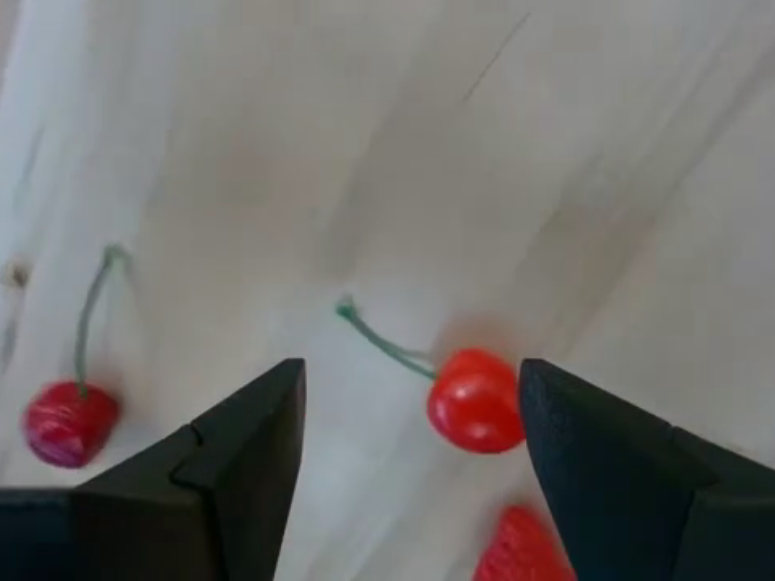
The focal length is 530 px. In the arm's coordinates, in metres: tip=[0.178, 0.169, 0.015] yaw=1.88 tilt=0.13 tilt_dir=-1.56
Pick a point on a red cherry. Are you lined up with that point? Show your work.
Red cherry: at (477, 401)
Spot straight below the gripper: (428, 337)
Error right in the image: about 0.012 m
Error up in the image: about -0.009 m
Image right, in the arm's axes = (cos(yaw), sin(yaw)) = (cos(1.88), sin(1.88)) = (-0.304, 0.953)
Image up, in the arm's axes = (-sin(yaw), cos(yaw)) = (-0.953, -0.304)
Move = error right * image right + error up * image up = 0.012 * (-0.304, 0.953) + (-0.009) * (-0.953, -0.304) = (0.005, 0.014) m
Goal = tip + move = (0.178, 0.169) + (0.005, 0.014) = (0.183, 0.183) m
Length of the move = sqrt(0.005^2 + 0.014^2) = 0.015 m
Lined up (within 0.02 m)? 0.015 < 0.02, so yes
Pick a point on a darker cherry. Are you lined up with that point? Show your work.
Darker cherry: at (71, 423)
Spot straight below the gripper: (428, 337)
Error right in the image: about -0.095 m
Error up in the image: about -0.023 m
Image right, in the arm's axes = (cos(yaw), sin(yaw)) = (cos(1.88), sin(1.88)) = (-0.304, 0.953)
Image up, in the arm's axes = (-sin(yaw), cos(yaw)) = (-0.953, -0.304)
Move = error right * image right + error up * image up = -0.095 * (-0.304, 0.953) + (-0.023) * (-0.953, -0.304) = (0.051, -0.084) m
Goal = tip + move = (0.178, 0.169) + (0.051, -0.084) = (0.229, 0.085) m
Length of the move = sqrt(0.051^2 + (-0.084)^2) = 0.098 m
Lined up (within 0.02 m)? 0.098 >= 0.02, so no
